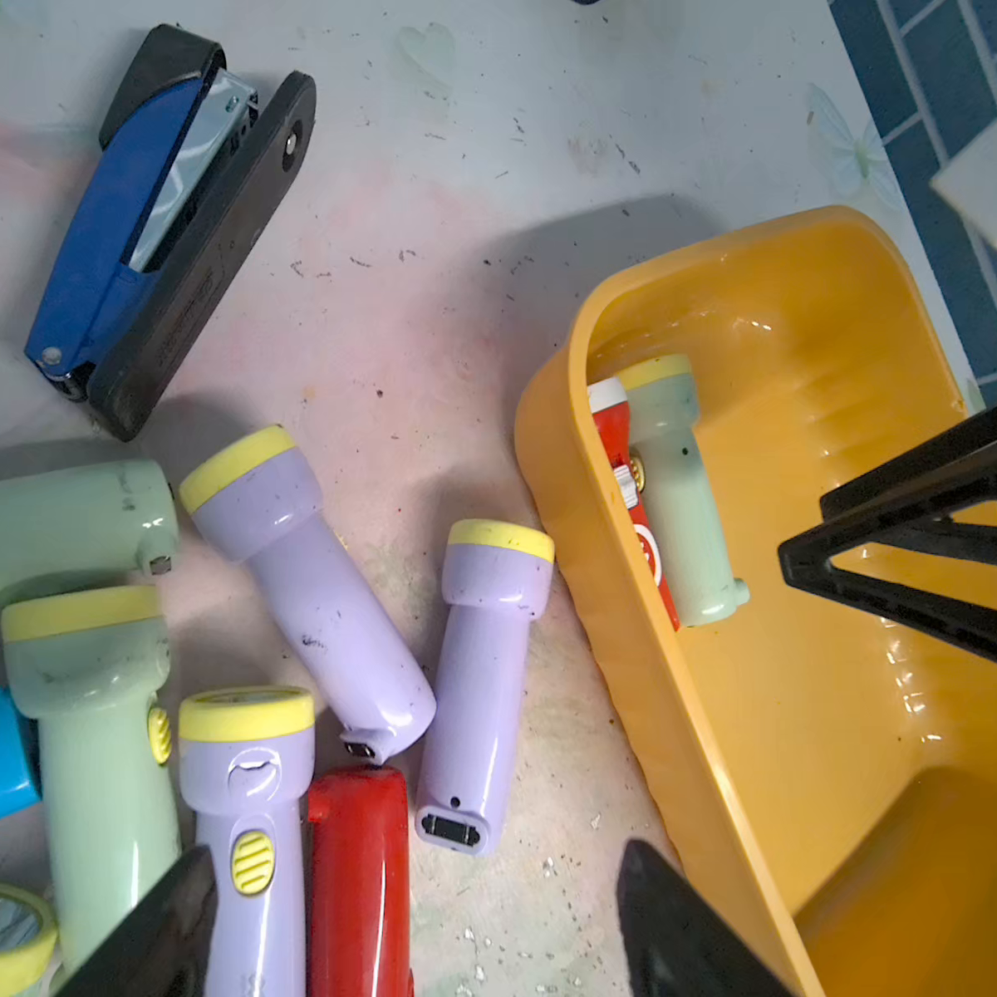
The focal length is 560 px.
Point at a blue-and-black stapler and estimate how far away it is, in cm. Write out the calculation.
Pixel: (198, 164)
Edge pixels: (73, 400), (235, 76)
Size in pixels = √((235 - 73)² + (400 - 76)²) = 362 px
Actual size ≈ 13.8 cm
Distance = focal length × actual size / size in pixels = 560 × 13.8 / 362 = 21.3 cm
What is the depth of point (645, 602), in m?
0.205
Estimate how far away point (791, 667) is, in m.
0.327
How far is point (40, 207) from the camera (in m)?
0.216
